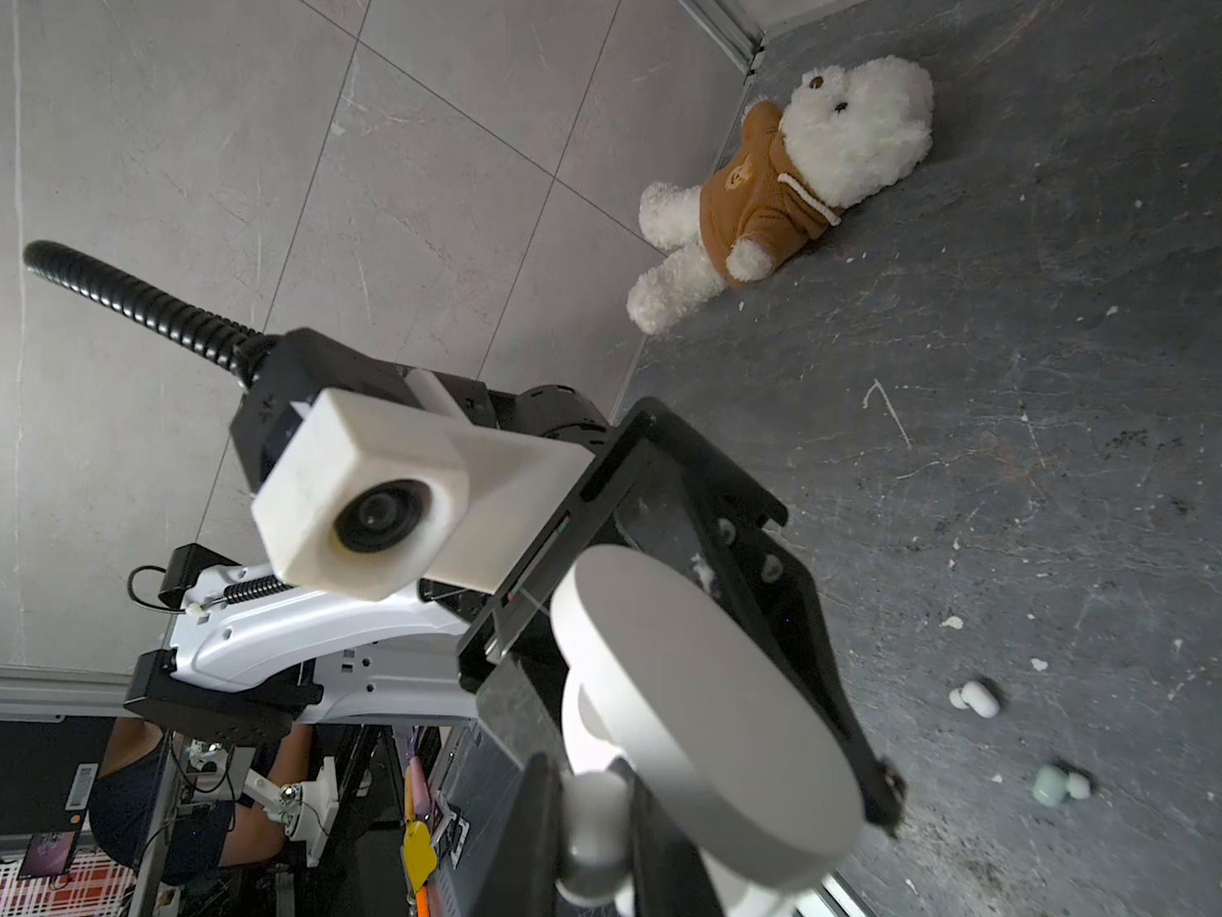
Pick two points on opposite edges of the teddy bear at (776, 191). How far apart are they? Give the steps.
Physical size ≈ 12.2 cm
Edge pixels: (741, 143), (812, 240)
Size in the image = √((812 - 741)² + (240 - 143)²) = 120 px
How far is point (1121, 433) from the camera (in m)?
0.34
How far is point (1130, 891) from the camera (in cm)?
29.5
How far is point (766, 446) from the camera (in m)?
0.56
